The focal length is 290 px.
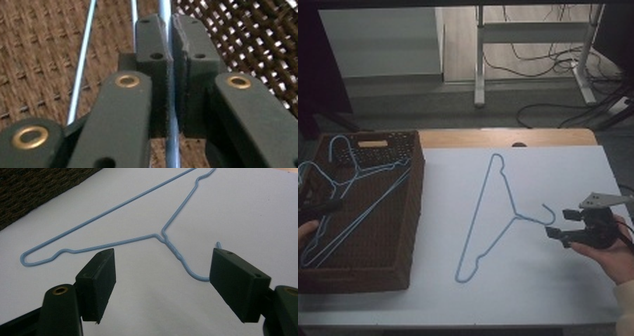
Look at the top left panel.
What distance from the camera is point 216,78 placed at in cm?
8.2

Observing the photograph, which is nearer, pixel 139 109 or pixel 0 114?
pixel 139 109

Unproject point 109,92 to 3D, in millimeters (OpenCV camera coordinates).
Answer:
(-10, 2, 76)

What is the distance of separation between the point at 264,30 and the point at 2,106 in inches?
7.86

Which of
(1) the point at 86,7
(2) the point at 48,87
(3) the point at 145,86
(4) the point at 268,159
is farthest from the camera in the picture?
(1) the point at 86,7

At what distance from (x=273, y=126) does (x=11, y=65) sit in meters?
0.200

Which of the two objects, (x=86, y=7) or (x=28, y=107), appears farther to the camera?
(x=86, y=7)

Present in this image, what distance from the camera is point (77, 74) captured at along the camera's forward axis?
0.230 meters

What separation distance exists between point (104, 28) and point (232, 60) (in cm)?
11.9

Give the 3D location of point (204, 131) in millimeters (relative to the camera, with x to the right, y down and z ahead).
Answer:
(18, 15, 93)

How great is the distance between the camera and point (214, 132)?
0.087 meters

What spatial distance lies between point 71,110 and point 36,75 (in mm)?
38

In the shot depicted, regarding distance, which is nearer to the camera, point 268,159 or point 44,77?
point 268,159

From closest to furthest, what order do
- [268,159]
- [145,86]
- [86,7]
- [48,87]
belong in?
[268,159], [145,86], [48,87], [86,7]

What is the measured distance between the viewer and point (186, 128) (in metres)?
0.094

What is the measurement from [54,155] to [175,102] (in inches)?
1.95

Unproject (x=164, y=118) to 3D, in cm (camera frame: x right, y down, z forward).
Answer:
(0.5, 1.1, 9.4)

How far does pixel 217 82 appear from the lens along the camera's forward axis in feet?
0.263

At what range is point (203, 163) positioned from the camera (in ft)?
0.776

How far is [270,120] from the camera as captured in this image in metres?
0.066

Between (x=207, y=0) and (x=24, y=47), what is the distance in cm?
16.2

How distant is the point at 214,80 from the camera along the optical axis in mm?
87

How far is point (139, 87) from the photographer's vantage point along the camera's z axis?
3.06 inches
